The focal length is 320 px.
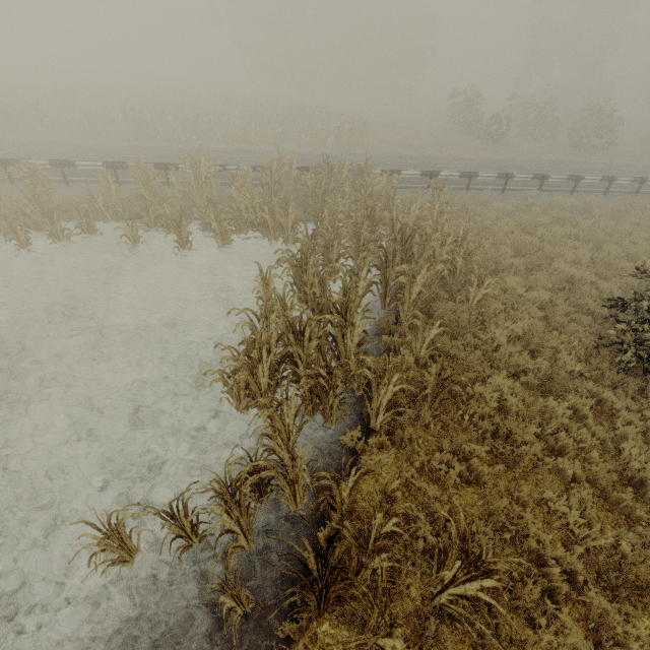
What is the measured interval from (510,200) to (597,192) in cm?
720

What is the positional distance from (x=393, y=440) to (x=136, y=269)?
9.49 meters

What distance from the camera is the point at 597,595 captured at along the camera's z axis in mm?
3736

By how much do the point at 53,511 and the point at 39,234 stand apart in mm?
9967

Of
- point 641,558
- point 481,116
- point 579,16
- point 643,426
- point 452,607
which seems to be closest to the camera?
point 452,607

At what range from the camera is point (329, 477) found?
393 cm

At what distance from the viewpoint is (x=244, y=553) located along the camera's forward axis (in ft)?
14.0

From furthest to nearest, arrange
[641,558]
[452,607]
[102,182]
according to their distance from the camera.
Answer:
[102,182] > [641,558] > [452,607]

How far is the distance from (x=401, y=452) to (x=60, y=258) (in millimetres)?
12036

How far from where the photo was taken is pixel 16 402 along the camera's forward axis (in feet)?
20.9

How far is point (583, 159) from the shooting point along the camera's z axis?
82.3 feet

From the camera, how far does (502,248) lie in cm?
1075

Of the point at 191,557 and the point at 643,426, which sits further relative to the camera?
the point at 643,426

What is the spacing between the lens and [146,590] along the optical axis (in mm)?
3979

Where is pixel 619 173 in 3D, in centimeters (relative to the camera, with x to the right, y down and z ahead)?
(1887, -975, 2086)

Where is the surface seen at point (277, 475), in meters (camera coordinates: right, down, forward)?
(-0.58, 1.84, 3.97)

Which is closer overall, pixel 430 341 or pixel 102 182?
pixel 430 341

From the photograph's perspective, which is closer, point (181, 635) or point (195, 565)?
point (181, 635)

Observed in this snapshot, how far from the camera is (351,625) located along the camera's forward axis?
358 cm

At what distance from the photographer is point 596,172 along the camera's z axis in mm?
20688
